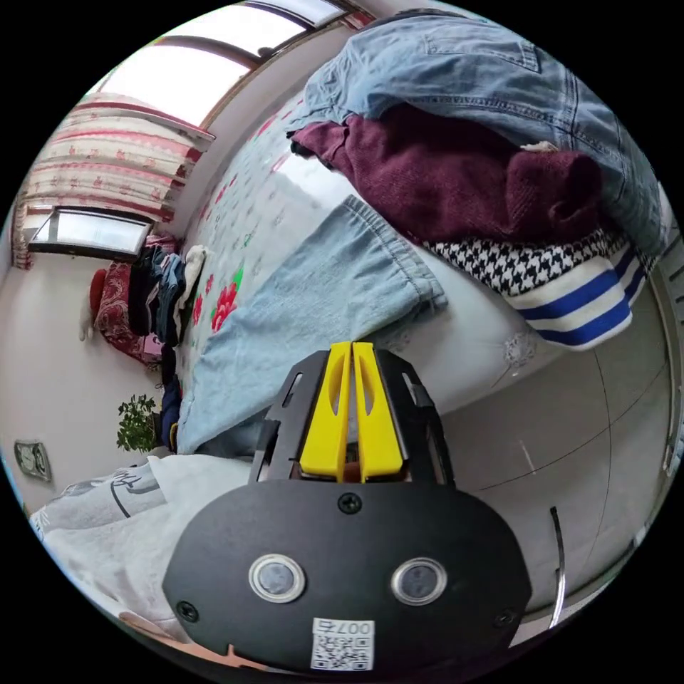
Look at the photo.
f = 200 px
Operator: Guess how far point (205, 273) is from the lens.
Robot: 775 millimetres.
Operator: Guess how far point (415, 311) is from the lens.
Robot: 204 millimetres.
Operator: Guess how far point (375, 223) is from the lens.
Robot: 234 millimetres.
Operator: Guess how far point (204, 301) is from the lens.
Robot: 730 millimetres.
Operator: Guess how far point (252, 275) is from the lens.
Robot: 456 millimetres.
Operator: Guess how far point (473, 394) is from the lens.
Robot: 192 millimetres.
